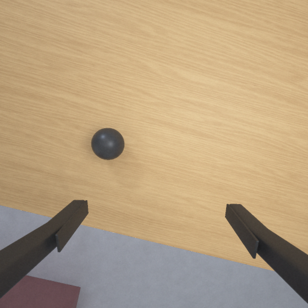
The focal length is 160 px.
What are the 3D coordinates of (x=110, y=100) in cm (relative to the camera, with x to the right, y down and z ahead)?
(-6.0, -7.5, 22.1)

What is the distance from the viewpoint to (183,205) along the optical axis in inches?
10.00

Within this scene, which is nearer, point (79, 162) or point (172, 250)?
point (79, 162)

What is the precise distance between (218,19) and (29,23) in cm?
24.0

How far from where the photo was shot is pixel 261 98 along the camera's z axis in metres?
0.219

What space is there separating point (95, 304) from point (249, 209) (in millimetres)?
1681

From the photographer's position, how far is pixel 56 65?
0.212 m

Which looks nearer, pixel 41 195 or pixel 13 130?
pixel 13 130

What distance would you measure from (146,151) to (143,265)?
131.4cm

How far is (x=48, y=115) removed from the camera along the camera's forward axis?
225mm

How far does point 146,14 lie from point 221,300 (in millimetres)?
1836

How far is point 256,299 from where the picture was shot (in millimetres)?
1289

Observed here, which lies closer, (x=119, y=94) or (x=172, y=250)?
(x=119, y=94)

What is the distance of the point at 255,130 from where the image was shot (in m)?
0.229

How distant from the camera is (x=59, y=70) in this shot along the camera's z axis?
21.3 centimetres

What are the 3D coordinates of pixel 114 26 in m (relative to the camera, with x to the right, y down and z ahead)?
(-0.051, -0.162, 0.202)

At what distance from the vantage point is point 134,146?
23.4cm
